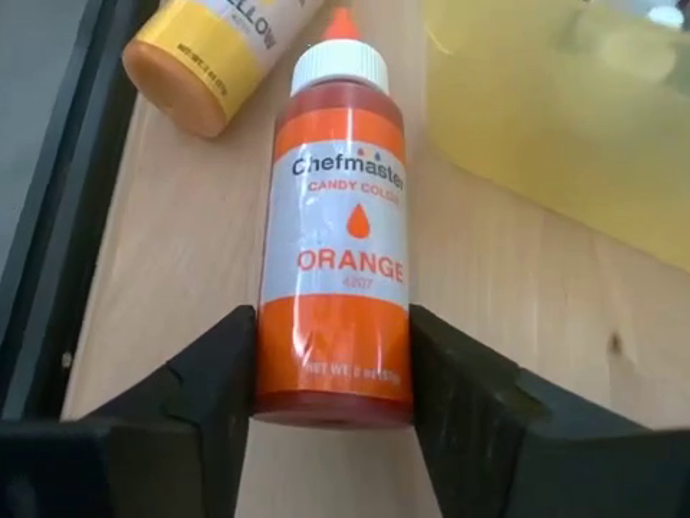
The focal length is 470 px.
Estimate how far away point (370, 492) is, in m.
0.11
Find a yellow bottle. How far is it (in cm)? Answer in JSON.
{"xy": [206, 49], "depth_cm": 12.9}
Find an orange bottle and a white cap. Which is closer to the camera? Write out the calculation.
Orange bottle: at (334, 383), depth ≈ 7.8 cm
White cap: at (334, 59), depth ≈ 11.3 cm
Comparison: 7.8 < 11.3
Answer: orange bottle
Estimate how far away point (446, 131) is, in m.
0.12
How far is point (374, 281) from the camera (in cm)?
8.9
